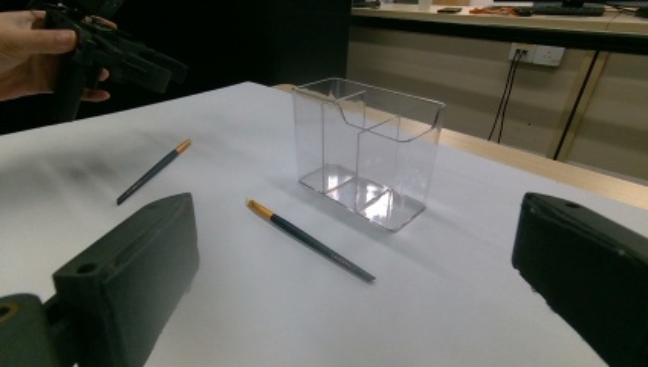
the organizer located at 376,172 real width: 13.0 cm
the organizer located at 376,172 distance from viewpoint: 26.8 cm
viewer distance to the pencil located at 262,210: 30.5 cm
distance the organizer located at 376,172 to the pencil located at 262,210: 11.1 cm
